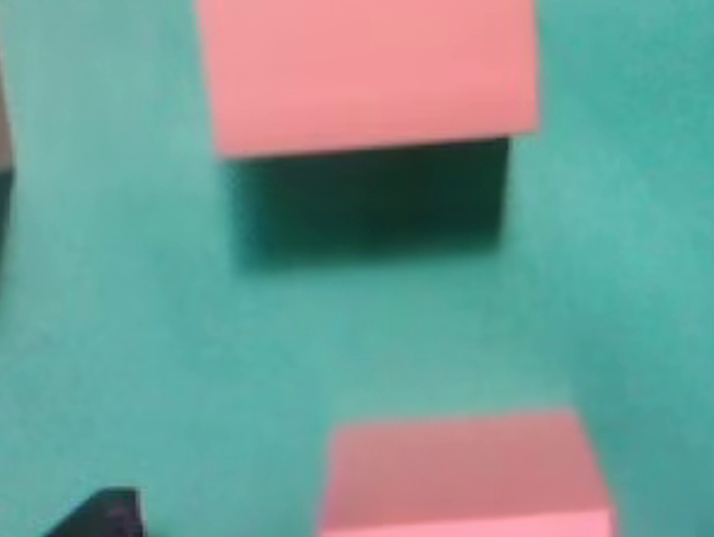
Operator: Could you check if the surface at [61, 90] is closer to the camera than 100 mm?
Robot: no
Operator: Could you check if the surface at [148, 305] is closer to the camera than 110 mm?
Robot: no
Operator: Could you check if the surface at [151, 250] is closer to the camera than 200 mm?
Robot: yes
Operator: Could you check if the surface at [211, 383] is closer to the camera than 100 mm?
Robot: no
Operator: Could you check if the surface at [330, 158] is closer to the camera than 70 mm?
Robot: no
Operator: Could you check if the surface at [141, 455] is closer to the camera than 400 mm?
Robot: yes
